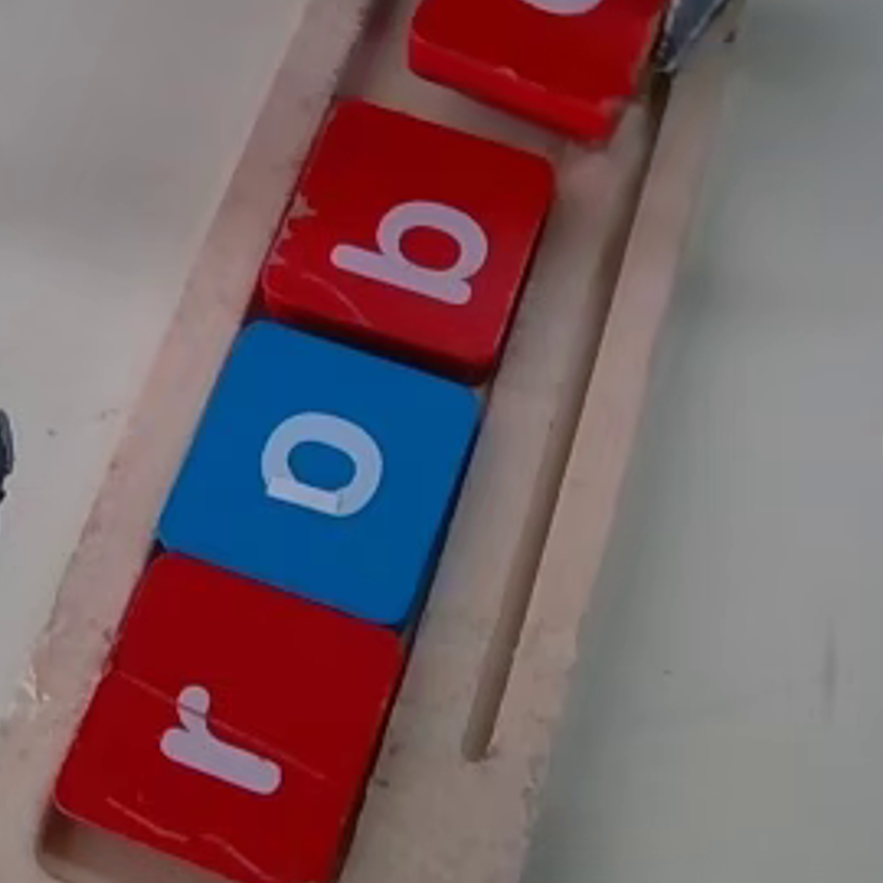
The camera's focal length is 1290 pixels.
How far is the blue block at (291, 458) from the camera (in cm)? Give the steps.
Physical size ≈ 3.1 cm
Opposite edges: (201, 426), (447, 515)
Size in pixels = √((447 - 201)² + (515 - 426)²) = 262 px
Depth = focal length · physical size / size in pixels = 1290 · 3.1 / 262 = 15.3 cm
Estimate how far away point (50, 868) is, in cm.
13.6
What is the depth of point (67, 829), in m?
0.14
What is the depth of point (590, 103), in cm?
16.4
